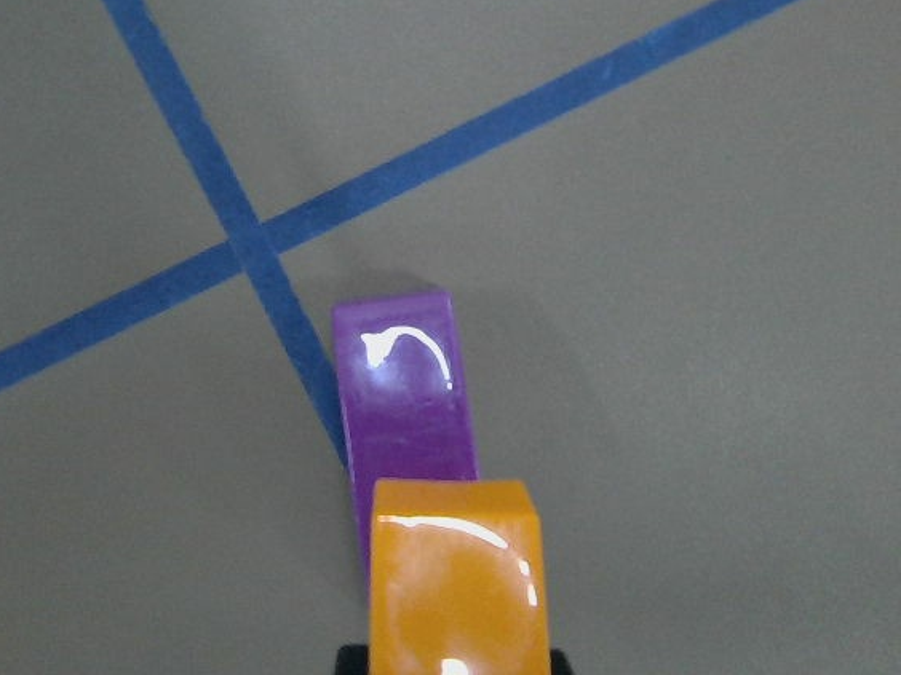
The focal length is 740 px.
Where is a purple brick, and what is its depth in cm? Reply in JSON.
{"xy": [398, 386], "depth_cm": 18.5}
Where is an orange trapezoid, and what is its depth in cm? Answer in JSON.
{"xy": [454, 580], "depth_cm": 13.6}
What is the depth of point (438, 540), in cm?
13.8
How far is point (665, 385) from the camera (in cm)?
21.4
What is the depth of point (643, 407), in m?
0.21
